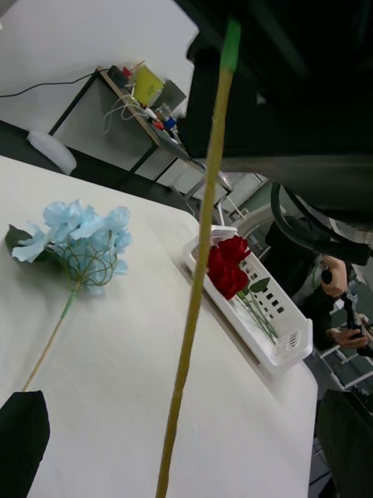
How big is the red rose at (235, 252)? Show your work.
Physical size ≈ 6.8 cm
Endpoints: (230, 238), (239, 261)
Size in pixels = sqrt((239 - 230)^2 + (261 - 238)^2) = 25 px
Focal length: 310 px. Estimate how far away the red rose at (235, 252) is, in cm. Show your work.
Depth = focal length * physical size / size in pixels = 310 * 6.8 / 25 = 84.3 cm
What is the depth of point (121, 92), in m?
2.061
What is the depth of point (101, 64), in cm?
207.3
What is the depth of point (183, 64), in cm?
247.5
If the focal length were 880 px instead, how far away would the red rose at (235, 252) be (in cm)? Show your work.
Depth = focal length * physical size / size in pixels = 880 * 6.8 / 25 = 239.4 cm
